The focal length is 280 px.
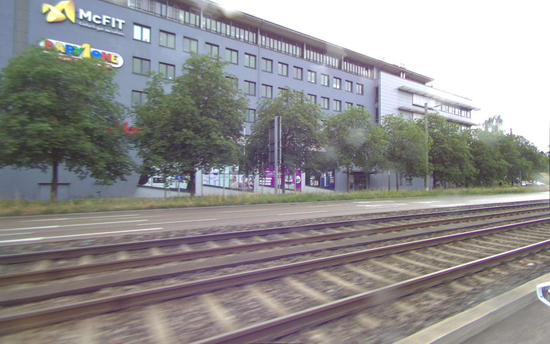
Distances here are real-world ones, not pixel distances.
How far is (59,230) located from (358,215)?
33.1 ft

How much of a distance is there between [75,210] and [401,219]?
51.7 feet

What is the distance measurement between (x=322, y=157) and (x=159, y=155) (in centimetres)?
1814

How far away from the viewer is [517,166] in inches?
1805

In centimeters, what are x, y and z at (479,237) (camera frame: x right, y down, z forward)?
(515, 155, 718)

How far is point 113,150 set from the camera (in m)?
19.1

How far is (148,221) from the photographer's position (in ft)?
33.6

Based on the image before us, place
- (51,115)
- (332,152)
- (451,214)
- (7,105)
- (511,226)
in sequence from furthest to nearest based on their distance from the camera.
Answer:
(332,152)
(7,105)
(51,115)
(451,214)
(511,226)

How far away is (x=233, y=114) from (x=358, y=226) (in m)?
15.3

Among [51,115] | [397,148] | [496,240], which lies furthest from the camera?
[397,148]

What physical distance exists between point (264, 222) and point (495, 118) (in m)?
85.8

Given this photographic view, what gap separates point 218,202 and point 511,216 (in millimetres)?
15135

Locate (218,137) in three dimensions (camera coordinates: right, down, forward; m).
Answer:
(-4.03, -2.40, 19.41)

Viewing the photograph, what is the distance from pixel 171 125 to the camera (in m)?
21.4

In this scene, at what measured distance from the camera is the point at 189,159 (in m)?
19.2

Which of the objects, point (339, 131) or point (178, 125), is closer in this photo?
point (178, 125)

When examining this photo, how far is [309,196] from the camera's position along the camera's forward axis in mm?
23063

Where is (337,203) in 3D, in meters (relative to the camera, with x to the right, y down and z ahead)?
(3.80, 1.78, 17.70)

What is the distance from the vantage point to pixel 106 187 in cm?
2863

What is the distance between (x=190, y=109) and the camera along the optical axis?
63.7 feet

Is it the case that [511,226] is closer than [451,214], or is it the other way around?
[511,226]

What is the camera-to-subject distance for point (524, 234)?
750cm

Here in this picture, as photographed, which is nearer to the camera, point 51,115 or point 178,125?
point 51,115
